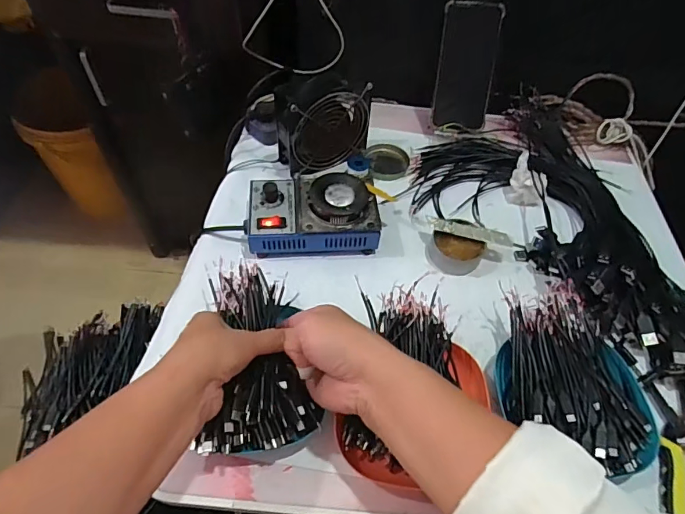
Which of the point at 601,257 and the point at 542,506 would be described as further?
the point at 601,257

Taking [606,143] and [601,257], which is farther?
[606,143]

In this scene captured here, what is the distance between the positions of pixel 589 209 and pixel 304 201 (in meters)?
0.362

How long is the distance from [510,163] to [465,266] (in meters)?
0.189

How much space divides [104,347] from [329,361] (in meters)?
0.395

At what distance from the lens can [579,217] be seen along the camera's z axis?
0.589 m

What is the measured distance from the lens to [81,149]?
3.451ft

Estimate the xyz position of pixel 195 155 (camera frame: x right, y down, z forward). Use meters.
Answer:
(-0.246, -0.170, 0.785)

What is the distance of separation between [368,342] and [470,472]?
0.106 metres

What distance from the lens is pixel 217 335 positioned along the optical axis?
344 mm

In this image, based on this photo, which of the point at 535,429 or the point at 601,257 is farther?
the point at 601,257

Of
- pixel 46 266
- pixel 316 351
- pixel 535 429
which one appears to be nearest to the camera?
pixel 535 429

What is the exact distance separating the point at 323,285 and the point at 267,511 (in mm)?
227

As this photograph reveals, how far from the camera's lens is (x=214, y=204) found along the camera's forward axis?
588 millimetres

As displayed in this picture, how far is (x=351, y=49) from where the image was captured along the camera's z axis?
1.070m

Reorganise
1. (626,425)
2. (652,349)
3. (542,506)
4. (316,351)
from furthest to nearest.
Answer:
1. (652,349)
2. (626,425)
3. (316,351)
4. (542,506)

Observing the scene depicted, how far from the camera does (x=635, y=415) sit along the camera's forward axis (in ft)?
1.379

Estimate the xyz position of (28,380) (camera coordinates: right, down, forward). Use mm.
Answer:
(-399, 157, 601)

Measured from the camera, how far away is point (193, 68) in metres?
0.688

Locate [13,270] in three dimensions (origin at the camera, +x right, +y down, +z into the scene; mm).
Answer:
(-827, 33, 1193)

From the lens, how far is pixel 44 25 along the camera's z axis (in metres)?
0.692

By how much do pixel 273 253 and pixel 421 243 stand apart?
7.09 inches

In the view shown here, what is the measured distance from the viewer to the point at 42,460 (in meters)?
0.254
